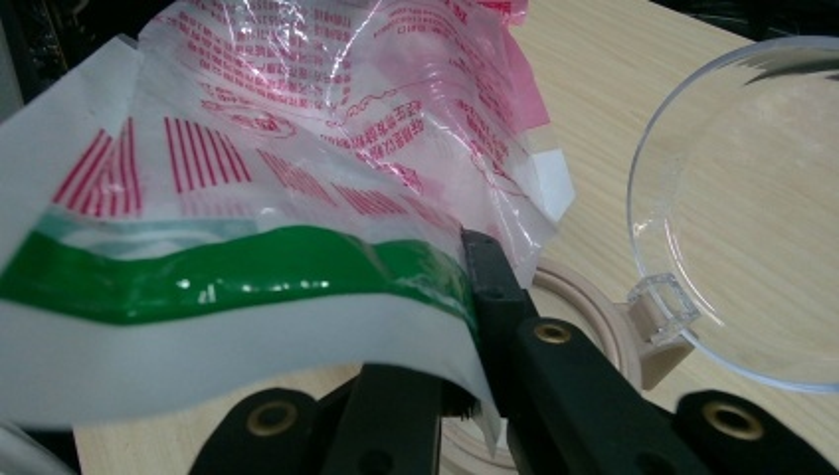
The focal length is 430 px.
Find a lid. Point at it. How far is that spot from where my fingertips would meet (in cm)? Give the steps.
Where the fingertips would meet: pixel (452, 262), depth ≈ 11.2 cm
Lid: pixel (721, 256), depth ≈ 26.4 cm
Forward = object depth − fingertip depth = 26.4 − 11.2 = 15.2 cm
Right of the fingertips ≈ 17.8 cm
Down from the fingertips ≈ 0.5 cm
Distance = √(forward² + right² + down²) = √(15.2² + 17.8² + 0.5²) = 23.4 cm
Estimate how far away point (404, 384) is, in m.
0.061
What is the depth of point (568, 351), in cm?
6.8
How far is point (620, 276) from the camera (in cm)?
25.9
